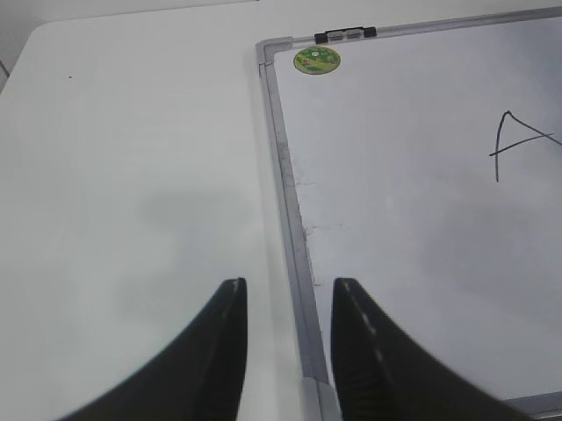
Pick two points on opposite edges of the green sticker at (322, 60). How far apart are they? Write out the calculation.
Real size ≈ 5.4 cm
Edge pixels: (294, 60), (340, 60)
Size in the image = 340 - 294 = 46 px
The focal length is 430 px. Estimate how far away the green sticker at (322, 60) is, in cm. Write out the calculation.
Distance = focal length * real size / size in the image = 430 * 5.4 / 46 = 50.5 cm
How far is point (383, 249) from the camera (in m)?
0.350
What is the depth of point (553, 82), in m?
0.464
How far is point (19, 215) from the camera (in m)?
0.394
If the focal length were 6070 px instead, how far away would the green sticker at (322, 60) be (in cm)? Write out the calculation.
Distance = focal length * real size / size in the image = 6070 * 5.4 / 46 = 712.6 cm
